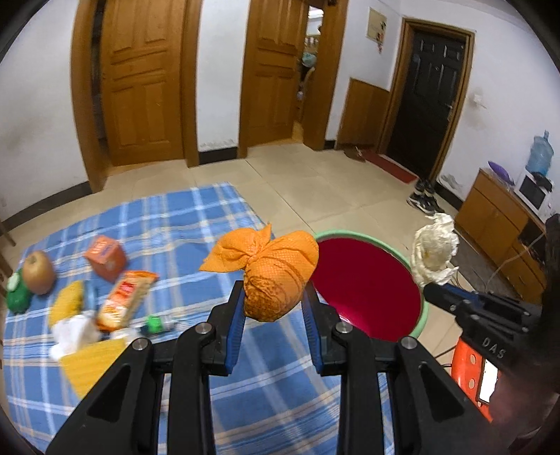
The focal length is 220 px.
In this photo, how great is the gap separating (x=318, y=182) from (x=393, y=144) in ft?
5.406

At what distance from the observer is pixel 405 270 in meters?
0.345

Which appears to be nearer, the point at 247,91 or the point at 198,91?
the point at 198,91

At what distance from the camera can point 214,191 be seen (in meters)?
0.418

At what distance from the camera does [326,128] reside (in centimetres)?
213.9

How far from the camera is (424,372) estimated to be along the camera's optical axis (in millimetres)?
49

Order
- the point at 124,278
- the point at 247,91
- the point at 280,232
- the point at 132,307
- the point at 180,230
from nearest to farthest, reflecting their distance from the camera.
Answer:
the point at 132,307 → the point at 124,278 → the point at 180,230 → the point at 280,232 → the point at 247,91

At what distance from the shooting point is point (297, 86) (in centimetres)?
209.2

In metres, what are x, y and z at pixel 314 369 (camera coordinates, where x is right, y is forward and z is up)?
(0.037, 0.192, -0.149)

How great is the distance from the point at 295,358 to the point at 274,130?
7.812 ft

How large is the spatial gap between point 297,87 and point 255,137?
0.804 m

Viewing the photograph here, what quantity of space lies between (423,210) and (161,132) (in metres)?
2.361

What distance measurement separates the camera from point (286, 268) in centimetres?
10.9

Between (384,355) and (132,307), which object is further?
(132,307)

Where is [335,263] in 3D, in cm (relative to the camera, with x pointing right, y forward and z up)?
(11.3, 43.0, -7.3)

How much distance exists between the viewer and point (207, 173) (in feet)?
5.311

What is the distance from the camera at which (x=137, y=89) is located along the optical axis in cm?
125.3

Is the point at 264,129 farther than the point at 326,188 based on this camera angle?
Yes

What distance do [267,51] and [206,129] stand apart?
97.6cm

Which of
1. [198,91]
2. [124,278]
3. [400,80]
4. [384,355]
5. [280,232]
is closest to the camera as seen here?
[384,355]

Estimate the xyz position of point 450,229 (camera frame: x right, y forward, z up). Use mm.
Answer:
(151, 149, -1)

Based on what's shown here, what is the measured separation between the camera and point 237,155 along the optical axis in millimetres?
1841

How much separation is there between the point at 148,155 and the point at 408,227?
2.260 meters
